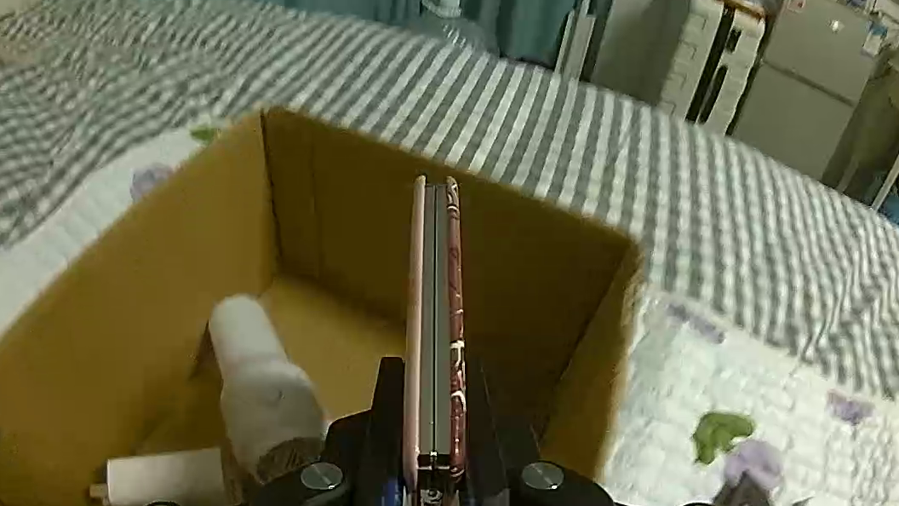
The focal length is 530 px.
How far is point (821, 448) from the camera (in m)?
0.24
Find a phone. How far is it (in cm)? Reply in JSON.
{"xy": [436, 313], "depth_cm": 9.7}
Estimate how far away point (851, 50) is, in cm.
121.6
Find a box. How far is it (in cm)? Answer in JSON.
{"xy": [123, 313], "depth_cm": 19.2}
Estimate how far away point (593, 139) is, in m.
0.43
